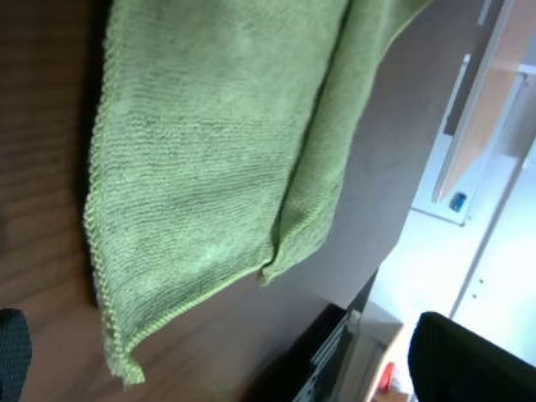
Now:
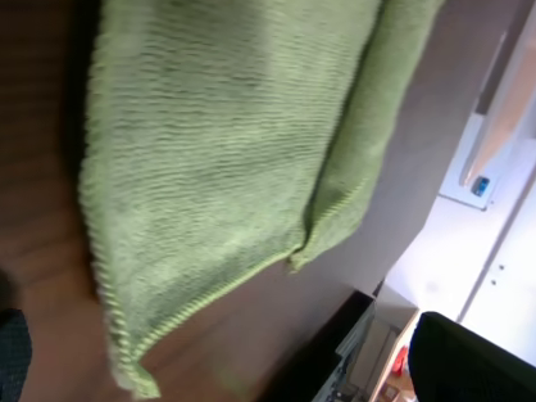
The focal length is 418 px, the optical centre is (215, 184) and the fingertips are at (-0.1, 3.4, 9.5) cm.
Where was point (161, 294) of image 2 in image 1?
[146, 301]
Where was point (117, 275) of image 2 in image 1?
[110, 284]
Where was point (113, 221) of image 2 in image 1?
[107, 240]
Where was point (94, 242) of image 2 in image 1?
[94, 256]
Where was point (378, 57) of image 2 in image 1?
[331, 97]
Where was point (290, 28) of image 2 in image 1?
[250, 81]
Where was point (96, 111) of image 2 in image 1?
[97, 158]
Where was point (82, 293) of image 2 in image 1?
[81, 299]
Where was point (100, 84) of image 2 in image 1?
[99, 139]
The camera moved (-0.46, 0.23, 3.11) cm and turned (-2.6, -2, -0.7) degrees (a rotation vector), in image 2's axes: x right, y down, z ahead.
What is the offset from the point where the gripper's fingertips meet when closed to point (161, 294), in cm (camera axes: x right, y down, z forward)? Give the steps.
In image 1: (146, 301)
Lens distortion: small
Corrected for the turn = (146, 301) rotated by (2.6, 2, 0.7) degrees = (160, 279)
Disparity in y = 279 − 294 = -15 px
Pixels from centre = 279 − 184 = 95 px
Depth = (focal length × move down − pixels from centre × move ahead) ÷ disparity = (418 × 0.23 − 95 × 3.11) ÷ (-15) = (96.14 − 295.45) ÷ (-15) = -199.31 ÷ (-15) = 13.3 cm
Right of the camera = (x − centre x) × depth ÷ focal length = (161 − 215) × 13.3 ÷ 418 = -1.7 cm
Down from the camera = (y − centre y) × depth ÷ focal length = (294 − 184) × 13.3 ÷ 418 = 3.5 cm
From the fingertips = (right, down, depth) − fingertips = (-1.7, 3.5, 13.3) − (-0.1, 3.4, 9.5) = (-1.6, 0.1, 3.8) cm
Would the fingertips close on that exact spot? no
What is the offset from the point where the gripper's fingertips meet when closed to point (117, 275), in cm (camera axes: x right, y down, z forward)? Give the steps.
In image 1: (110, 284)
Lens distortion: small
Corrected for the turn = (110, 284) rotated by (2.6, 2, 0.7) degrees = (125, 262)
Disparity in y = 262 − 275 = -13 px
Pixels from centre = 262 − 184 = 78 px
Depth = (focal length × move down − pixels from centre × move ahead) ÷ disparity = (418 × 0.23 − 78 × 3.11) ÷ (-13) = (96.14 − 242.58) ÷ (-13) = -146.44 ÷ (-13) = 11.3 cm
Right of the camera = (x − centre x) × depth ÷ focal length = (117 − 215) × 11.3 ÷ 418 = -2.6 cm
Down from the camera = (y − centre y) × depth ÷ focal length = (275 − 184) × 11.3 ÷ 418 = 2.5 cm
From the fingertips = (right, down, depth) − fingertips = (-2.6, 2.5, 11.3) − (-0.1, 3.4, 9.5) = (-2.5, -0.9, 1.8) cm
Would the fingertips close on that exact spot? no
